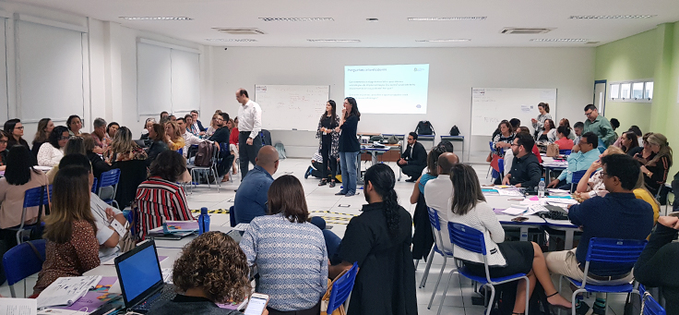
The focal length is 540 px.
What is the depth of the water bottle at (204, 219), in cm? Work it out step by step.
Endpoints: (203, 207), (203, 233)
Actual size ~ 16.9 cm
Size in pixels = 233 - 207 = 26 px
Depth = focal length * actual size / size in pixels = 540 * 16.9 / 26 = 351.0 cm
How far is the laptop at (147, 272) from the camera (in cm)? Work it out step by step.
Endpoints: (126, 252), (147, 312)
Actual size ~ 27.9 cm
Size in pixels = sqrt((147 - 126)**2 + (312 - 252)**2) = 64 px
Depth = focal length * actual size / size in pixels = 540 * 27.9 / 64 = 235.4 cm
